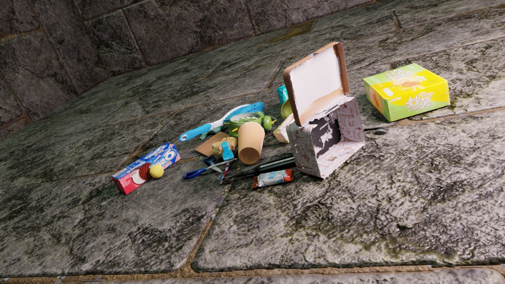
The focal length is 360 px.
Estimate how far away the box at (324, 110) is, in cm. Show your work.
Edge pixels: (305, 57), (335, 169)
True size across the view ≈ 26.1 cm
Apparent size = sqrt((335 - 305)^2 + (169 - 57)^2) = 116 px
Depth = focal length * true size / apparent size = 360 * 26.1 / 116 = 81.0 cm
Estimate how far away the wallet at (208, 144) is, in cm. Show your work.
Edge pixels: (200, 153), (228, 134)
True size across the view ≈ 10.6 cm
Apparent size = sqrt((228 - 200)^2 + (153 - 134)^2) = 34 px
Depth = focal length * true size / apparent size = 360 * 10.6 / 34 = 112.2 cm
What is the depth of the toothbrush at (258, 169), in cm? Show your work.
Edge pixels: (219, 180), (294, 161)
True size across the view ≈ 19.4 cm
Apparent size = sqrt((294 - 219)^2 + (180 - 161)^2) = 77 px
Depth = focal length * true size / apparent size = 360 * 19.4 / 77 = 90.7 cm
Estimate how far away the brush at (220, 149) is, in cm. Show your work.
Edge pixels: (211, 145), (237, 145)
True size across the view ≈ 6.7 cm
Apparent size = 237 - 211 = 26 px
Depth = focal length * true size / apparent size = 360 * 6.7 / 26 = 92.8 cm
